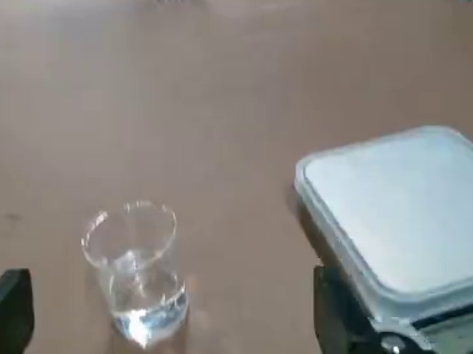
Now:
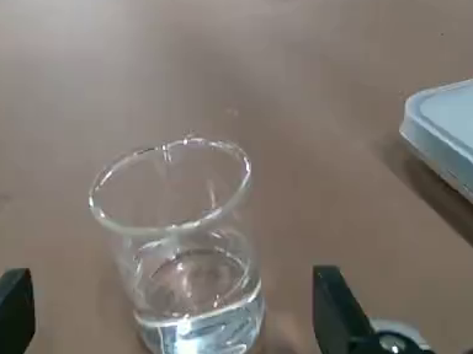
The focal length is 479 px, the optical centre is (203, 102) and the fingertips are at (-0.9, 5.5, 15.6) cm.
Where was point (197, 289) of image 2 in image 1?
[148, 292]
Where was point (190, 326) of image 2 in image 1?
[143, 315]
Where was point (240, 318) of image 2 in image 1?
[173, 309]
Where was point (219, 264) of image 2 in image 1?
[162, 278]
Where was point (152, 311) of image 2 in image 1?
[120, 306]
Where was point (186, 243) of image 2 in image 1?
[142, 264]
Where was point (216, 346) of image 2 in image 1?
[159, 326]
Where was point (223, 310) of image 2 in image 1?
[164, 304]
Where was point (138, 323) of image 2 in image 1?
[110, 313]
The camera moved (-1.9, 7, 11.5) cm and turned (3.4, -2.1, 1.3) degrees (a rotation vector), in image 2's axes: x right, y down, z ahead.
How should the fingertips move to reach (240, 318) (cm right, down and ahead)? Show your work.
Match in image 1: (173, 309)
Lens distortion: small
Corrected for the turn = (173, 309) rotated by (-3.4, 2.1, -1.3) degrees = (195, 344)
Disparity in x = 195 − 240 = -45 px
Pixels from centre = 195 − 203 = -8 px
Depth = (focal length × move right − pixels from centre × move ahead) ÷ disparity = (479 × (-1.9) − (-8) × 11.5) ÷ (-45) = (-910.1 − (-92)) ÷ (-45) = -818.1 ÷ (-45) = 18.2 cm
Right of the camera = (x − centre x) × depth ÷ focal length = (240 − 203) × 18.2 ÷ 479 = 1.4 cm
Down from the camera = (y − centre y) × depth ÷ focal length = (318 − 102) × 18.2 ÷ 479 = 8.2 cm
Offset = (right, down, depth) − fingertips = (1.4, 8.2, 18.2) − (-0.9, 5.5, 15.6) = (2.3, 2.7, 2.6) cm
Between the fingers? no
